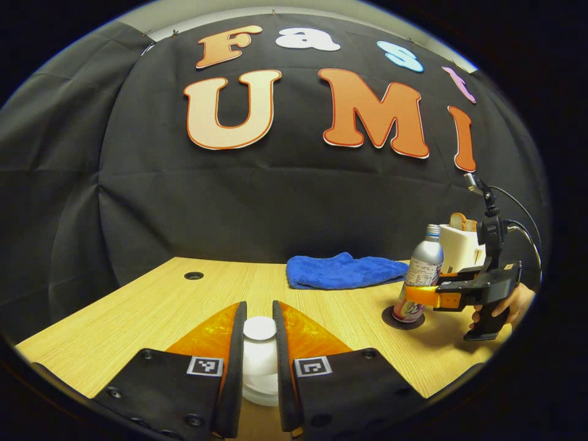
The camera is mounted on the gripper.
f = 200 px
Need to know if point [118, 218] is further from the camera than point [169, 255]. Return a boolean. Answer: false
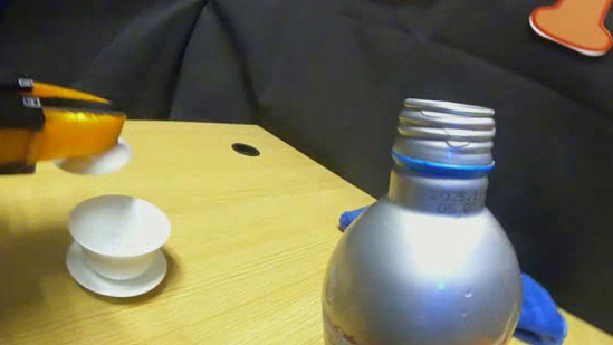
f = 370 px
Need to know if point [360, 341] is further from the camera than point [582, 338]. Return a boolean. Answer: false
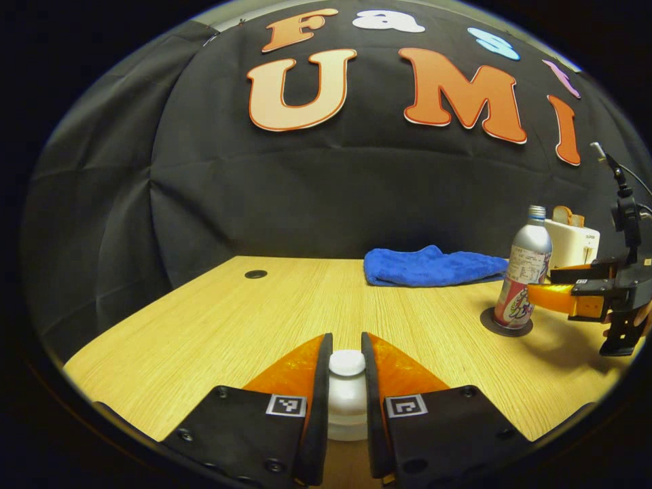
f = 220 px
Need to know if point [475, 333] is further from the camera than point [382, 125]. Return a boolean. Answer: false
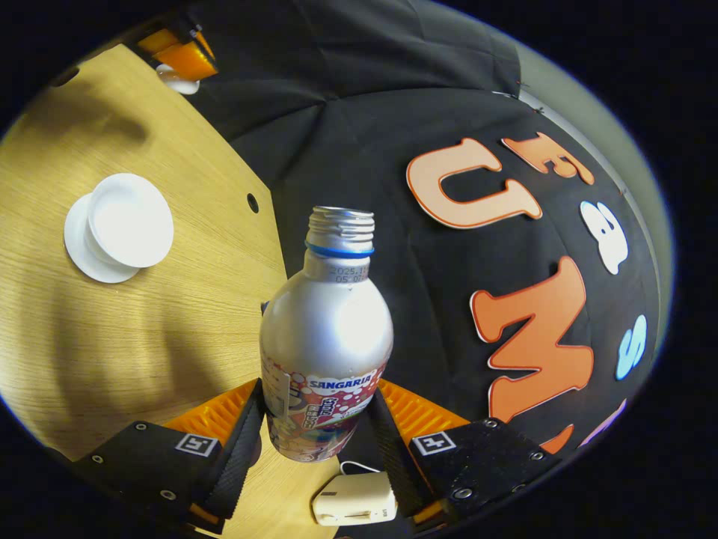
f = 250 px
Need to know if point [134, 294] is further from the camera than point [491, 186]. Return a boolean. Answer: false
